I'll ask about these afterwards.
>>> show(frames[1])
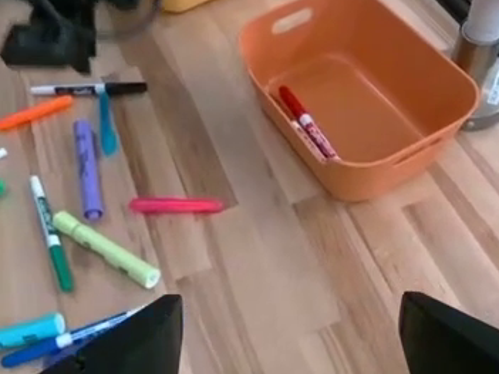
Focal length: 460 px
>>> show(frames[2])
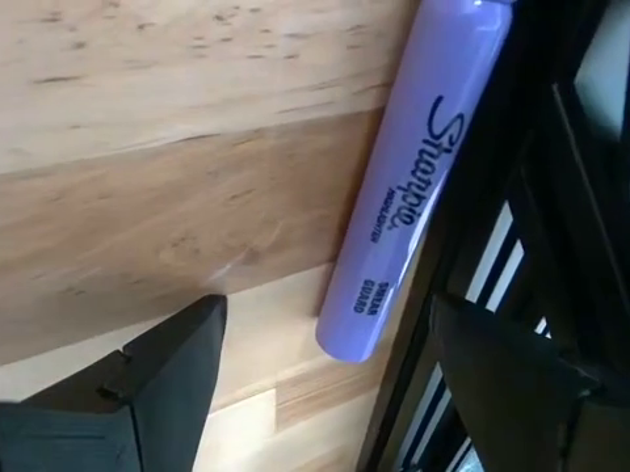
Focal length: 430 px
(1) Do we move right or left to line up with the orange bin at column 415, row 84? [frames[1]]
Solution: Right
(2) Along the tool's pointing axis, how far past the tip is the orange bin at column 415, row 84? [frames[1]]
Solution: 14.4 in
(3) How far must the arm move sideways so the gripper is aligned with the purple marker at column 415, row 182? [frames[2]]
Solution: 0.7 in to the right
